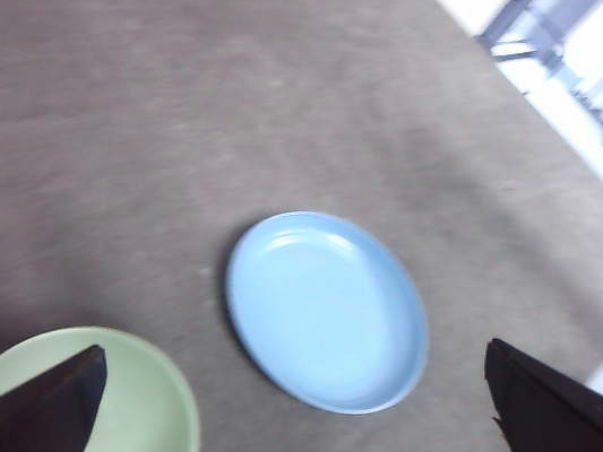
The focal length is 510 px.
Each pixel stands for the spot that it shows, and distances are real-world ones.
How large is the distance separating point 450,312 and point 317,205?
18.9 cm

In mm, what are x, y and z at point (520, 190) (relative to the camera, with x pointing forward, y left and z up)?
(773, -327, 53)

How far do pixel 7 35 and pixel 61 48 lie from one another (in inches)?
1.96

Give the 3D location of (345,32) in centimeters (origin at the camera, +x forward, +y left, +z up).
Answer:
(81.3, -6.9, 30.5)

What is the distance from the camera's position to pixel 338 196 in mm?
595

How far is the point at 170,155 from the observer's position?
20.45 inches

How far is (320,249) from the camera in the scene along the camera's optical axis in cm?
53.0

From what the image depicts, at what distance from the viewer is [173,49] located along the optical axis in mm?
613

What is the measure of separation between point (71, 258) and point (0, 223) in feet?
0.20

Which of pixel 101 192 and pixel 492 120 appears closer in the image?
pixel 101 192

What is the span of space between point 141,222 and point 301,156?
218 mm

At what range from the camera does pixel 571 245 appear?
74.6 centimetres

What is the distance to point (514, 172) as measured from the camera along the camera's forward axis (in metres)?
0.80

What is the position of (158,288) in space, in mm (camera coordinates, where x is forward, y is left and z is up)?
(432, 120, -53)

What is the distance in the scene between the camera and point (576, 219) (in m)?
0.80

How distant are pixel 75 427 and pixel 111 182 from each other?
39.5 cm

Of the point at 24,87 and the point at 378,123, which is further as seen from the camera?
the point at 378,123

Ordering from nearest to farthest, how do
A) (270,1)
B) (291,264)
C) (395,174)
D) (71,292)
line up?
(71,292)
(291,264)
(395,174)
(270,1)

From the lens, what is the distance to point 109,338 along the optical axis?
0.34 metres

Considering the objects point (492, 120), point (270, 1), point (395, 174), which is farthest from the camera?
point (492, 120)

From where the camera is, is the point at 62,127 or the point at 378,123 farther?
the point at 378,123

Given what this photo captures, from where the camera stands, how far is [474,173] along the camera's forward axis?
744mm

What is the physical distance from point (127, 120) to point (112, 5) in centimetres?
18.3
